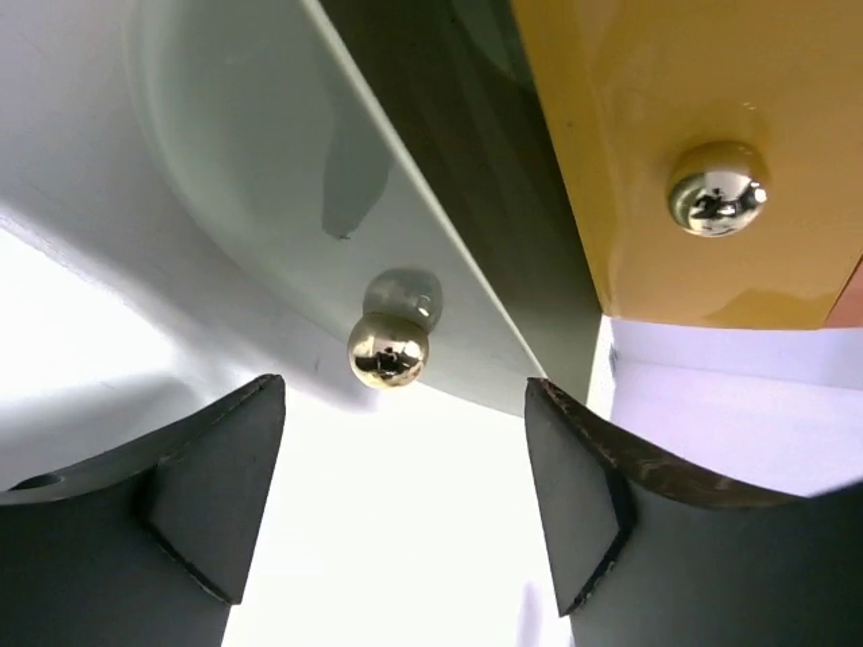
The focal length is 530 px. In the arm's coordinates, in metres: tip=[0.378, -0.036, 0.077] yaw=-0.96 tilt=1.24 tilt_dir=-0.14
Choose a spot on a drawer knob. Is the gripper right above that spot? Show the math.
Drawer knob: pixel (389, 351)
Spot straight below the gripper: (399, 387)
Gap right in the picture: about -0.005 m
Gap up in the picture: about 0.011 m
Picture right, in the arm's axes = (cos(yaw), sin(yaw)) = (cos(-0.96), sin(-0.96)) = (0.574, -0.819)
Picture up, in the arm's axes = (-sin(yaw), cos(yaw)) = (0.819, 0.574)
Move = gap right * picture right + gap up * picture up = -0.005 * (0.574, -0.819) + 0.011 * (0.819, 0.574) = (0.006, 0.010) m
New position = tip + move = (0.378, -0.036) + (0.006, 0.010) = (0.384, -0.026) m
Length of the move = sqrt(0.006^2 + 0.010^2) = 0.012 m
Lined up (within 0.02 m)? 0.012 < 0.02, so yes
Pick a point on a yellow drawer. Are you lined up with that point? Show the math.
Yellow drawer: pixel (647, 134)
Spot straight below the gripper: (399, 387)
Gap right in the picture: about 0.016 m
Gap up in the picture: about 0.067 m
Picture right, in the arm's axes = (cos(yaw), sin(yaw)) = (cos(-0.96), sin(-0.96)) = (0.574, -0.819)
Picture up, in the arm's axes = (-sin(yaw), cos(yaw)) = (0.819, 0.574)
Move = gap right * picture right + gap up * picture up = 0.016 * (0.574, -0.819) + 0.067 * (0.819, 0.574) = (0.064, 0.025) m
New position = tip + move = (0.378, -0.036) + (0.064, 0.025) = (0.442, -0.011) m
Length of the move = sqrt(0.064^2 + 0.025^2) = 0.069 m
Lined up (within 0.02 m)? 0.069 >= 0.02, so no
